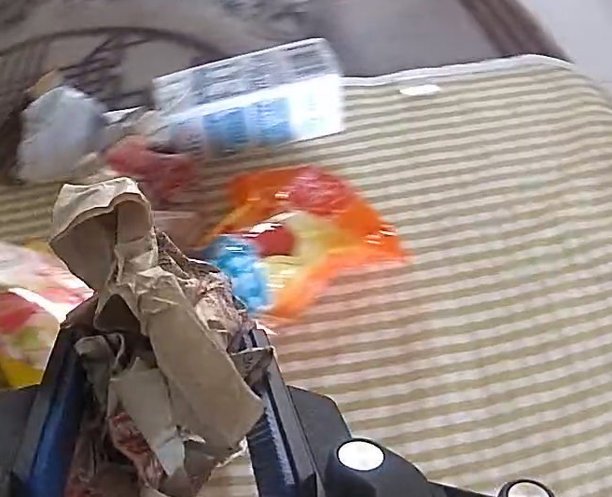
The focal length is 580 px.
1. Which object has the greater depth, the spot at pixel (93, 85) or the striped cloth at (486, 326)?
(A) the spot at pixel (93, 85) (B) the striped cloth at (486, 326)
(A)
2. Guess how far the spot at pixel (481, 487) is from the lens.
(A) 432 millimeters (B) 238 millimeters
(B)
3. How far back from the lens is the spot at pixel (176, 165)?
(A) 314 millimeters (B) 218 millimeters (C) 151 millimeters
(A)
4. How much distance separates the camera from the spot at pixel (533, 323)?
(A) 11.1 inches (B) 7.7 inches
(A)
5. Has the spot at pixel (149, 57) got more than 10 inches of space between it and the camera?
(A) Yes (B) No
(A)
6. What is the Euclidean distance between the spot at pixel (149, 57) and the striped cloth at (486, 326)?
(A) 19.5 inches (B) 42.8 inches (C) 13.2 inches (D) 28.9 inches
(C)
